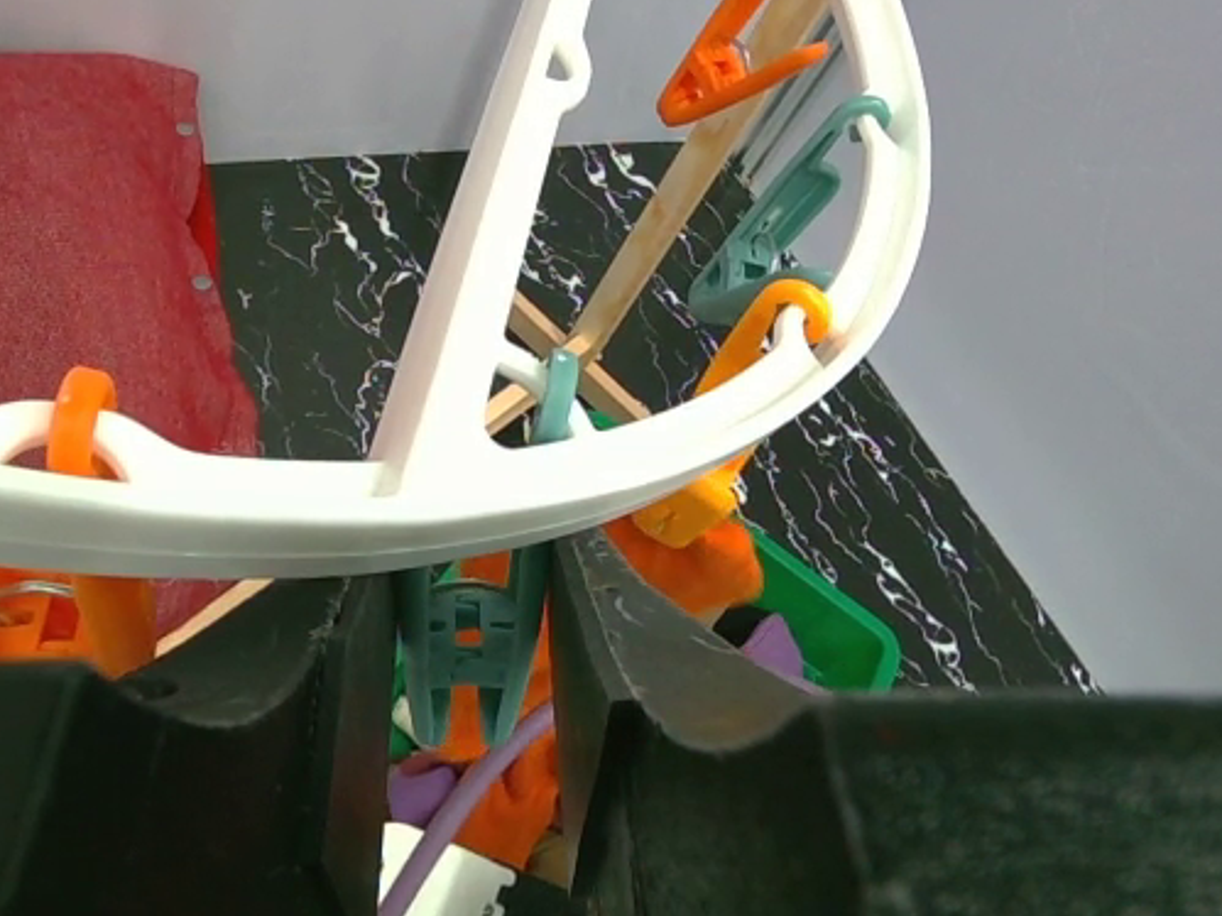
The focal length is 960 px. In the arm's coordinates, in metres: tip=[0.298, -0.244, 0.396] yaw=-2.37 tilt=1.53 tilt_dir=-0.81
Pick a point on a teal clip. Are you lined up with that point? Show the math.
Teal clip: pixel (478, 650)
Going straight down, the gripper lands at: (481, 524)
Error right in the picture: about -0.002 m
Error up in the picture: about -0.022 m
Picture right, in the arm's axes = (cos(yaw), sin(yaw)) = (cos(-2.37), sin(-2.37)) = (-0.717, -0.697)
Picture up, in the arm's axes = (-sin(yaw), cos(yaw)) = (0.697, -0.717)
Move = error right * picture right + error up * picture up = -0.002 * (-0.717, -0.697) + (-0.022) * (0.697, -0.717) = (-0.014, 0.017) m
Goal = tip + move = (0.298, -0.244) + (-0.014, 0.017) = (0.284, -0.227) m
Distance to move = sqrt((-0.014)^2 + 0.017^2) = 0.022 m
Lined up (within 0.02 m)? 0.022 >= 0.02, so no
